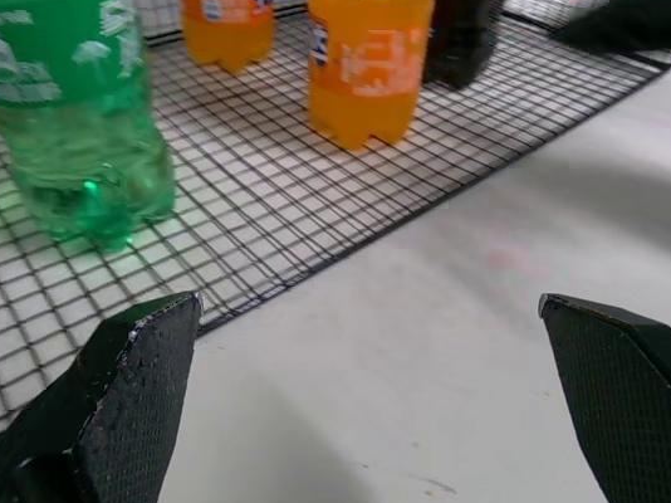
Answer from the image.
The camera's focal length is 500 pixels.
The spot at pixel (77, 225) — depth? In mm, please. It's roughly 197 mm from the lens.
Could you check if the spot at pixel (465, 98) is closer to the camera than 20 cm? nope
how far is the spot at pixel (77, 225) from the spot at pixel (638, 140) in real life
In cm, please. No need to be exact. About 31 cm apart.
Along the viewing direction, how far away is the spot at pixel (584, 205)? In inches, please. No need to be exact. 10 in or so.
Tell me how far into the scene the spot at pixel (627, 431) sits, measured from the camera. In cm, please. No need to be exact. 7 cm, roughly.
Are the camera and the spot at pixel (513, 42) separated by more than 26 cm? yep
